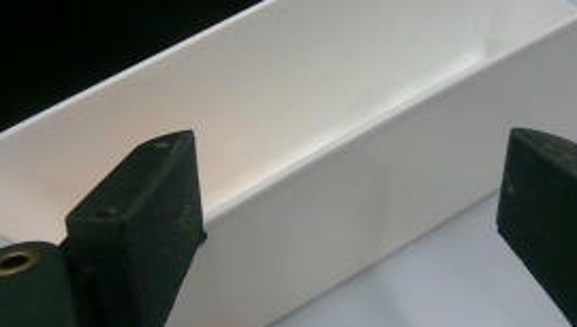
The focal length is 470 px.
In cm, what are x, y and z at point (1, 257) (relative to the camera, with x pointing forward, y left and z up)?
(7.3, 4.4, -1.4)

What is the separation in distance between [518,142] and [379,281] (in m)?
0.134

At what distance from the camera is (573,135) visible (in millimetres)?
215

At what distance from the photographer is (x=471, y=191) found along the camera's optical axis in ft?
0.678

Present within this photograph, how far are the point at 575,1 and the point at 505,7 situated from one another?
88mm

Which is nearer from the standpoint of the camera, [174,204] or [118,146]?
[174,204]

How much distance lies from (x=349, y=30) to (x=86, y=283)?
19.5cm

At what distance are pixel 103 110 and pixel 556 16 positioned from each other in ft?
0.732

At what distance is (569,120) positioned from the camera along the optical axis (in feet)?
0.662

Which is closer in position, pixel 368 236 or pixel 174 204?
pixel 174 204

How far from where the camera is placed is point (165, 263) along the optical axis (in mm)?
86

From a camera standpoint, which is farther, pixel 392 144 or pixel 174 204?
pixel 392 144

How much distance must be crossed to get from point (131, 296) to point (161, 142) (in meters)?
0.036

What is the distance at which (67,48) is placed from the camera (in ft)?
1.598

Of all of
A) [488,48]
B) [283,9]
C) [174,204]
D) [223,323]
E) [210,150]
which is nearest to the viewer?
[174,204]

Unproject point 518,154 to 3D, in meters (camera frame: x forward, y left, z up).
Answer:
(0.095, -0.049, 0.002)

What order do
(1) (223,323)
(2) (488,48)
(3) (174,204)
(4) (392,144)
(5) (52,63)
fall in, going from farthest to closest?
(5) (52,63)
(2) (488,48)
(1) (223,323)
(4) (392,144)
(3) (174,204)

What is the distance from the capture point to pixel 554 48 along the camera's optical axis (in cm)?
15.8

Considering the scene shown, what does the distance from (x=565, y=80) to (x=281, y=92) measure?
0.430 ft

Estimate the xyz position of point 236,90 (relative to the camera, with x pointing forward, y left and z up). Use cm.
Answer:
(23.2, 2.5, 3.6)

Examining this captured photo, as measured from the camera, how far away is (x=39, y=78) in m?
0.485

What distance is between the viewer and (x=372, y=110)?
0.274m

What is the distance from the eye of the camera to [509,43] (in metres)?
0.260
